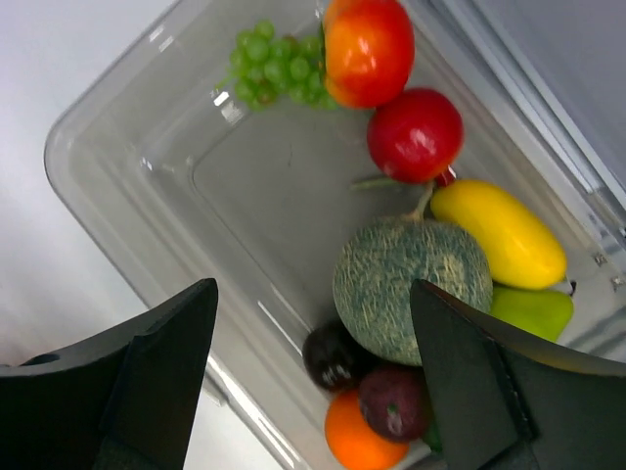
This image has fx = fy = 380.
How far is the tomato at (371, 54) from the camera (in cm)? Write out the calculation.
Actual span ≈ 6.2 cm
Edges: (325, 54), (415, 54)
Apparent span = 415 - 325 = 90 px
Distance = focal length * actual span / apparent span = 380 * 6.2 / 90 = 26.2 cm
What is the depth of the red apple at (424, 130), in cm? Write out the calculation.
Actual span ≈ 7.2 cm
Edges: (376, 163), (456, 110)
Apparent span = sqrt((456 - 376)^2 + (163 - 110)^2) = 96 px
Distance = focal length * actual span / apparent span = 380 * 7.2 / 96 = 28.5 cm
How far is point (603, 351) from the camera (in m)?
0.361
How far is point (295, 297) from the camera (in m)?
0.381
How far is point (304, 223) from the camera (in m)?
0.374
